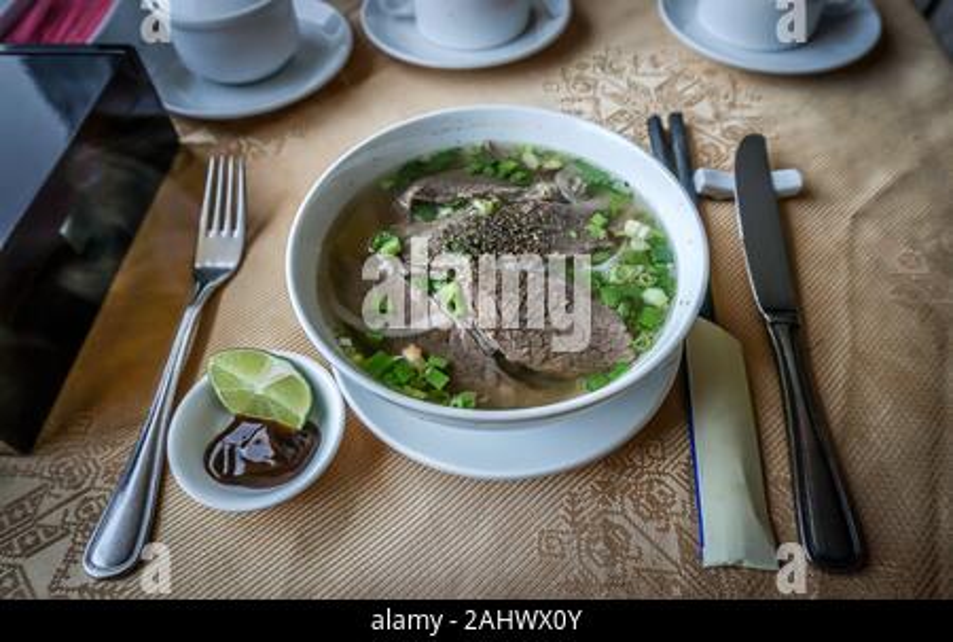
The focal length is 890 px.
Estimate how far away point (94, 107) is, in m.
0.408
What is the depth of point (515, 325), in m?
0.375
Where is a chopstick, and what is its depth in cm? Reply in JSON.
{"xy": [678, 166], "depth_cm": 44.7}
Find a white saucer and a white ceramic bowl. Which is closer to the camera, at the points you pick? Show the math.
White saucer: at (513, 443), depth ≈ 34.1 cm
White ceramic bowl: at (502, 132), depth ≈ 42.4 cm
Comparison: 34.1 < 42.4
Closer to the camera: white saucer
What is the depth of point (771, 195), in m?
0.421
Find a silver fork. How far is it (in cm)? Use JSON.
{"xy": [151, 446], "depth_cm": 34.7}
